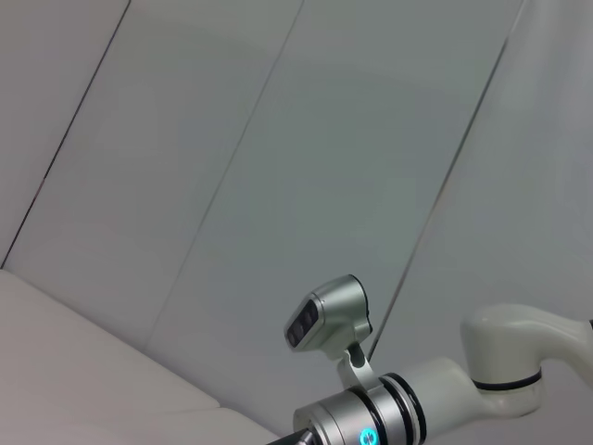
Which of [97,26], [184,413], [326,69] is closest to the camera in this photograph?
[184,413]

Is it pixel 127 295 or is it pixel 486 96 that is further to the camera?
pixel 127 295

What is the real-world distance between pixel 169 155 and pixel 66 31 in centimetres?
30.6

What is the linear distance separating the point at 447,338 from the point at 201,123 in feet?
1.941

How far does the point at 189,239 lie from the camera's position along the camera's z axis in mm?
1038

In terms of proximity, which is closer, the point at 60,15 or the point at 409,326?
the point at 409,326

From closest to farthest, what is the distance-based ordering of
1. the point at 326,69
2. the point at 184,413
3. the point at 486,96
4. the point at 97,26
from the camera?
the point at 184,413
the point at 486,96
the point at 326,69
the point at 97,26

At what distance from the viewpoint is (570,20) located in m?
0.882

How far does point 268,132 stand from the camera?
1.026 meters

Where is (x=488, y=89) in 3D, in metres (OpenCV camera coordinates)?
(0.314, -0.217, 0.901)

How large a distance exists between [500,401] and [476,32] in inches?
26.33

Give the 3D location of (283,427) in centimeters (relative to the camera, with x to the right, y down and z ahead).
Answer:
(-1.2, 31.9, 89.9)

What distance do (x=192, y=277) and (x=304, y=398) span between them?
0.294 metres

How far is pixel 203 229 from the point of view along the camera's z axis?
1030mm

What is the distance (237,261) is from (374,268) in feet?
0.805

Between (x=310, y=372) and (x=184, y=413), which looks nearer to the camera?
(x=184, y=413)

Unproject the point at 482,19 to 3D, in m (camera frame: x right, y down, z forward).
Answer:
(0.313, -0.338, 0.931)

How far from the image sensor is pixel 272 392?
91.8 centimetres

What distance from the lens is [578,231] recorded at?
808 mm

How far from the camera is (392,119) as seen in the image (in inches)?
37.27

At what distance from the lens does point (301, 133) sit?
1.002 metres

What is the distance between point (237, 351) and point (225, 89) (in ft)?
1.605

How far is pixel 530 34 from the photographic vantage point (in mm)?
898
